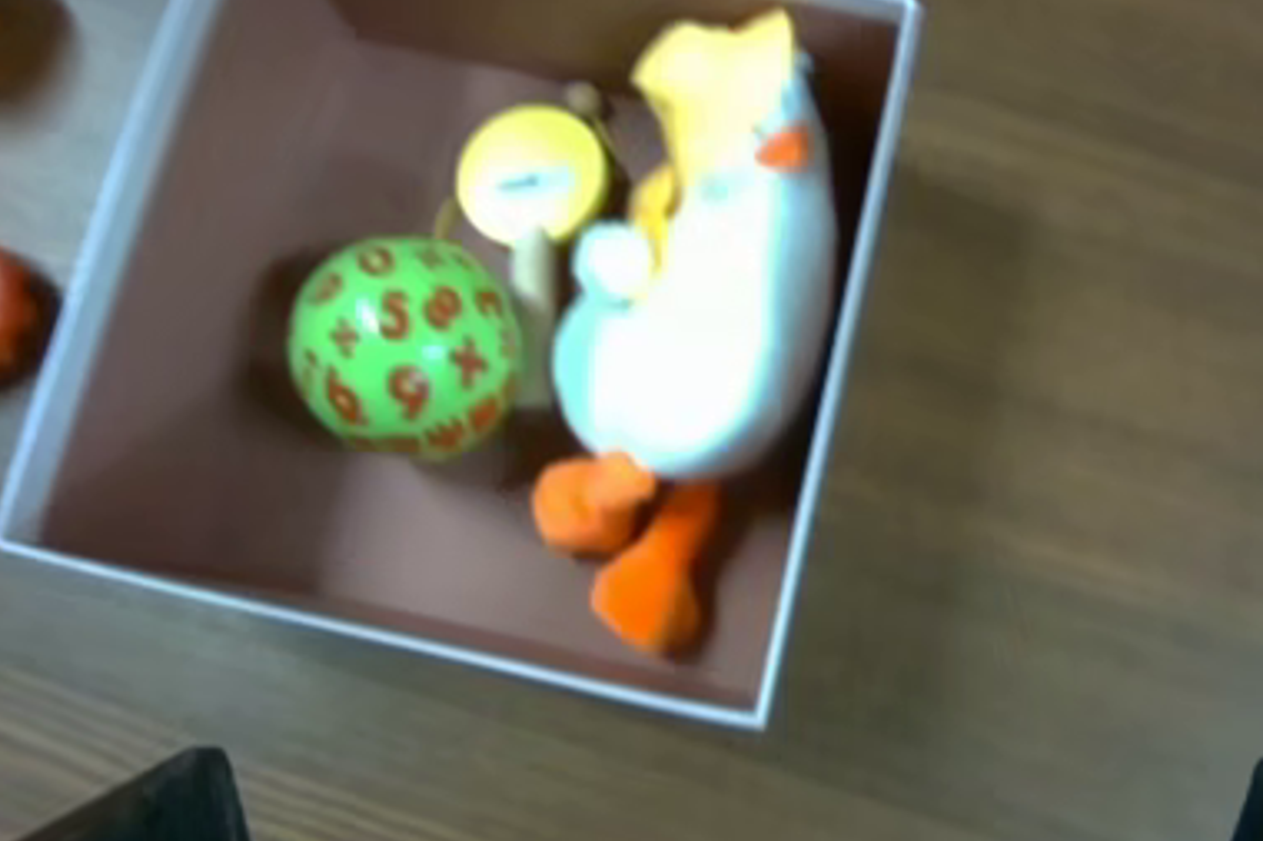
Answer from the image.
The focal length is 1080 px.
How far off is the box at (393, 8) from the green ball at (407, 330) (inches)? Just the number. 4.9
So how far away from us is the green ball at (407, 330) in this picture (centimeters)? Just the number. 29.3
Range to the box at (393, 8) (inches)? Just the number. 13.7
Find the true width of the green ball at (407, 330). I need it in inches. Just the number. 2.5
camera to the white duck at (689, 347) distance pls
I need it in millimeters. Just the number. 279
